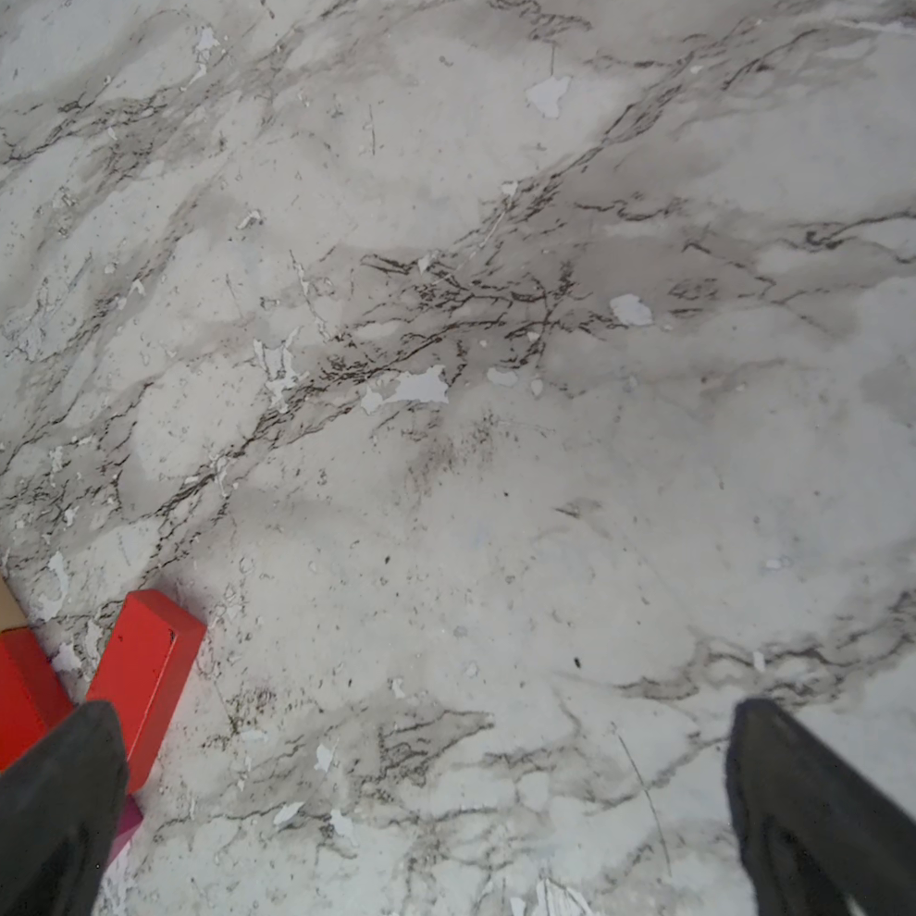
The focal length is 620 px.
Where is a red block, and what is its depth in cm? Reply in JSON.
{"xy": [142, 674], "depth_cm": 22.3}
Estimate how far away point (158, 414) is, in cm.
26.0
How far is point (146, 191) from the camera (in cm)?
28.4
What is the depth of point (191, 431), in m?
0.252
